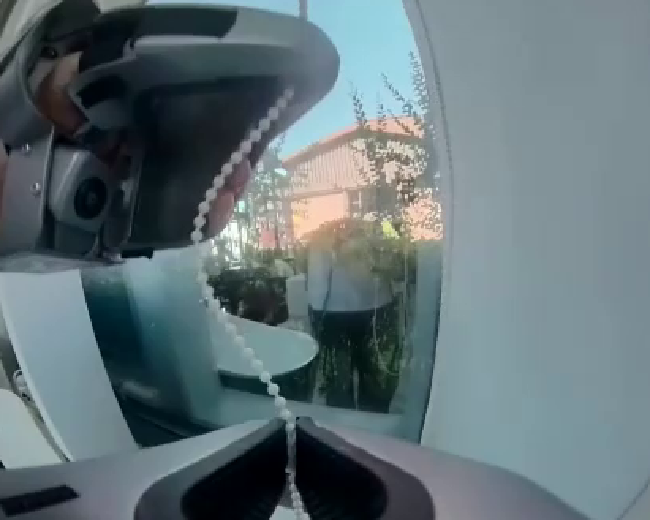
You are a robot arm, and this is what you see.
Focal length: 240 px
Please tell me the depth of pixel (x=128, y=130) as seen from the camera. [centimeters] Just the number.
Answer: 8.6
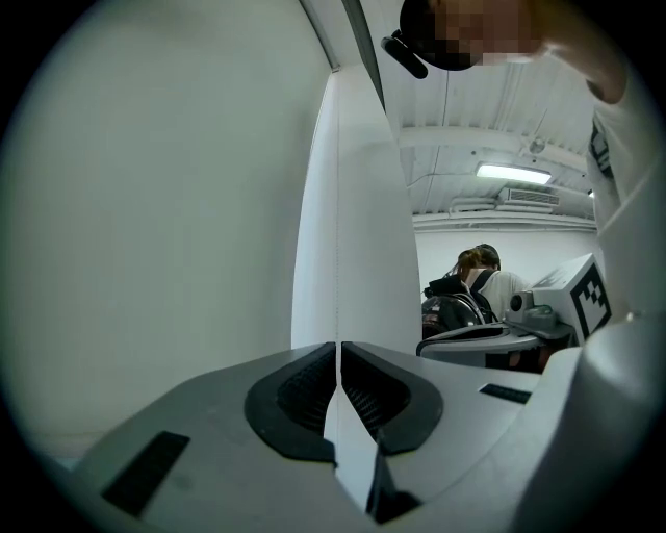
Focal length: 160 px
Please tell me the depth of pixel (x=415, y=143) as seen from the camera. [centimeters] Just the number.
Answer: 115.0
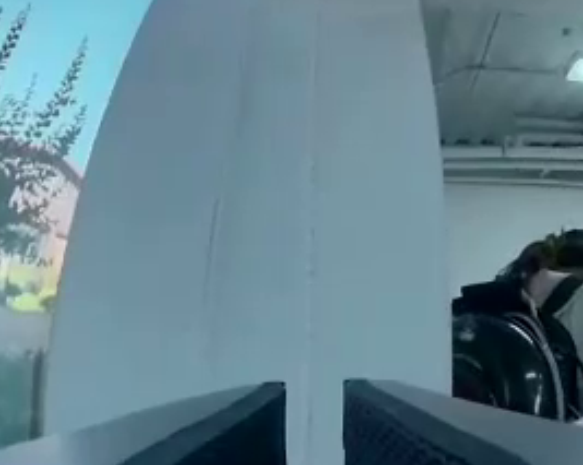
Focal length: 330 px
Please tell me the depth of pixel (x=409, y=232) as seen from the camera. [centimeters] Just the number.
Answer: 22.6
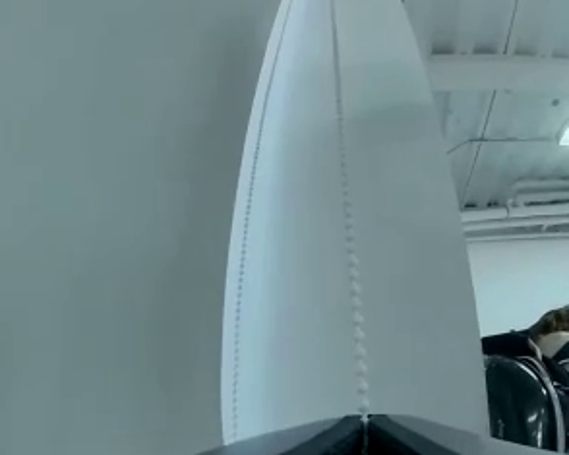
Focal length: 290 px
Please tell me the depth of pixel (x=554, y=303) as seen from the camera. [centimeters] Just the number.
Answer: 177.5
